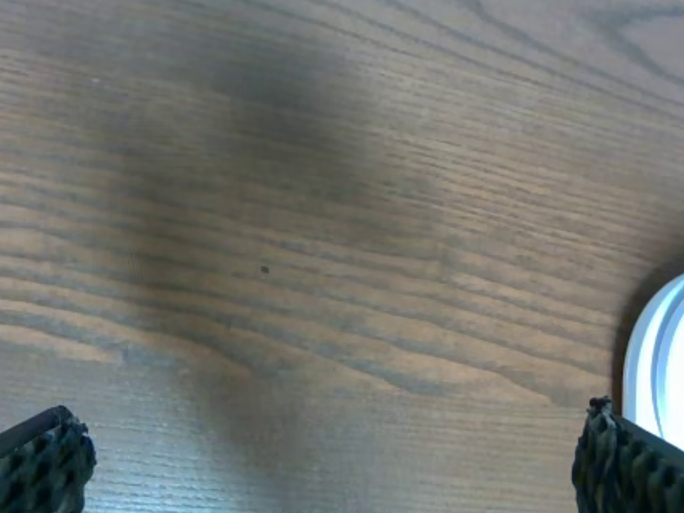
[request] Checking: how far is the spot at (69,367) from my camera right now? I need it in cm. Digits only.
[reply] 22.9
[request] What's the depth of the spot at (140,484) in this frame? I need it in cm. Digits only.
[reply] 22.6
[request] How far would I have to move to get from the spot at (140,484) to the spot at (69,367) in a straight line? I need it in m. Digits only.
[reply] 0.060
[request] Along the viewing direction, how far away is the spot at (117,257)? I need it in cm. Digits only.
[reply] 24.4
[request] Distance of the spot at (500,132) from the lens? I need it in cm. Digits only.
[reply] 31.0
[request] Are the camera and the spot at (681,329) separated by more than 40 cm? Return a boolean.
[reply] false
